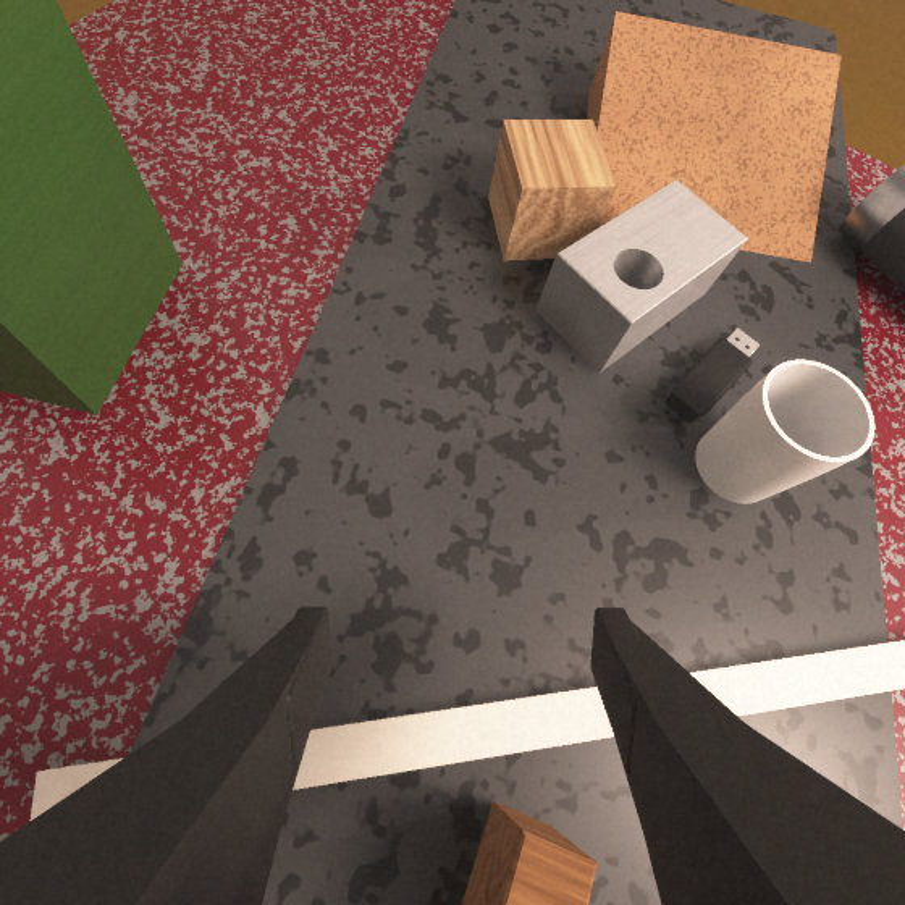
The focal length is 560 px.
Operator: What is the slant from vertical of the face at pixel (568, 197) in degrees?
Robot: 0 deg.
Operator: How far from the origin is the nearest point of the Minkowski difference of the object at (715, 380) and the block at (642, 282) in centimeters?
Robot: 2 cm.
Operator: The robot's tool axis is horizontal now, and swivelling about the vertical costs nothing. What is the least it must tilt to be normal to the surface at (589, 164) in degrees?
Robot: 90 deg.
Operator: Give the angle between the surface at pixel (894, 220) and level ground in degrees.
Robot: 74 deg.
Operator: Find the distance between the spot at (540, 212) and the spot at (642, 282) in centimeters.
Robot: 5 cm.
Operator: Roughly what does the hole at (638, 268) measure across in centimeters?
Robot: 2 cm.
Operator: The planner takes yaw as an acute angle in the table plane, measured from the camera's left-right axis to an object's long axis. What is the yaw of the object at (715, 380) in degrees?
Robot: 45 deg.
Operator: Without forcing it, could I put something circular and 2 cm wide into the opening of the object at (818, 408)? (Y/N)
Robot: Y.
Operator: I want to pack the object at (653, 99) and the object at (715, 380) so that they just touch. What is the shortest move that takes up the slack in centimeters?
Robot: 5 cm.
